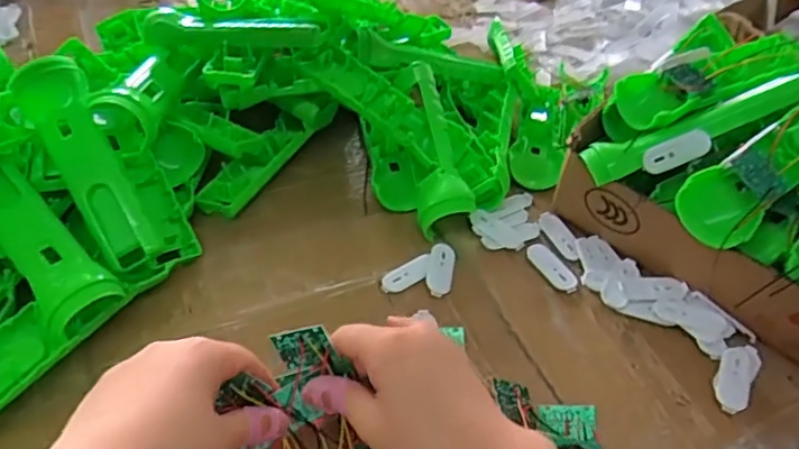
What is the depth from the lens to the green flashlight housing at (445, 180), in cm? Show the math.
Opposite edges: (428, 64), (432, 239)
True size parallel to the image plane ≈ 14.8 cm
Apparent size = √((432 − 428)² + (239 − 64)²) = 175 px
Focal length ≈ 660 px
Depth = focal length × true size / apparent size = 660 × 14.8 / 175 = 55.8 cm
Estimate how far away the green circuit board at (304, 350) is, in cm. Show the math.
Opposite edges: (269, 337), (348, 364)
True size parallel to the image plane ≈ 4.7 cm
Apparent size = √((348 − 269)² + (364 − 337)²) = 83 px
Depth = focal length × true size / apparent size = 660 × 4.7 / 83 = 37.4 cm
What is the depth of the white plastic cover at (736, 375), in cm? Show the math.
Opposite edges: (748, 344), (725, 412)
True size parallel to the image plane ≈ 4.8 cm
Apparent size = √((748 − 725)² + (412 − 344)²) = 72 px
Depth = focal length × true size / apparent size = 660 × 4.8 / 72 = 44.0 cm
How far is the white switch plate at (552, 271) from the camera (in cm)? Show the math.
Opposite edges: (530, 245), (574, 291)
True size parallel to the image plane ≈ 4.9 cm
Apparent size = √((574 − 530)² + (291 − 245)²) = 64 px
Depth = focal length × true size / apparent size = 660 × 4.9 / 64 = 50.5 cm
